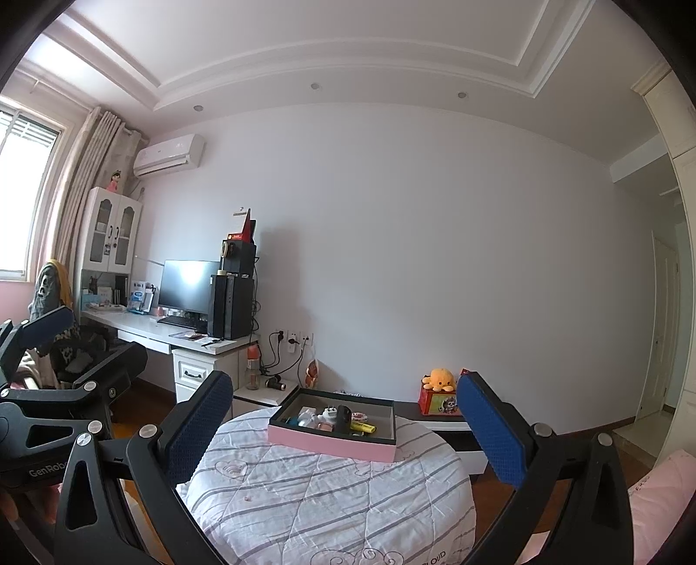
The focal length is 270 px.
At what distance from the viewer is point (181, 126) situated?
6.265 feet

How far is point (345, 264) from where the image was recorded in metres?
1.683

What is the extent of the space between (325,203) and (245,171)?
71.7cm

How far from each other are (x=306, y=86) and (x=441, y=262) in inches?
63.85

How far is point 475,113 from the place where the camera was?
155.1 cm

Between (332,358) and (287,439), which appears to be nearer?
(287,439)

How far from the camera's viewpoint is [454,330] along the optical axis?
62.57 inches

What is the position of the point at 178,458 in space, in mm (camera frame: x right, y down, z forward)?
(-52, 52, 63)

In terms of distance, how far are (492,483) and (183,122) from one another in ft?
12.453

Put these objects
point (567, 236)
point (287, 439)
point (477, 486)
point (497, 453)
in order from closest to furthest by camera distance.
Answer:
1. point (497, 453)
2. point (287, 439)
3. point (477, 486)
4. point (567, 236)

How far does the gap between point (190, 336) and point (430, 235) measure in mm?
1583

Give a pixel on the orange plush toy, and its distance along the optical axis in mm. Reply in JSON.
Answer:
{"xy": [440, 378], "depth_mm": 1413}

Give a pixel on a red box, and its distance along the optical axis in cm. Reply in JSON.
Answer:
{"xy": [437, 402], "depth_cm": 138.9}

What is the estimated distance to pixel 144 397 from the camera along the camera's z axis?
1.692 meters

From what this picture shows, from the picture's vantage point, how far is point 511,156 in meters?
1.558

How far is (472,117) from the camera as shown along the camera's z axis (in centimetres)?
159.4

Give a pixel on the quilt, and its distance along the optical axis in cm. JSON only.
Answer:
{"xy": [322, 500], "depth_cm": 34.8}

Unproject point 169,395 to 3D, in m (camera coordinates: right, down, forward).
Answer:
(-1.490, 0.844, 1.854)

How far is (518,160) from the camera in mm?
1549

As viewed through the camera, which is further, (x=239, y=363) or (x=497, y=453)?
(x=239, y=363)
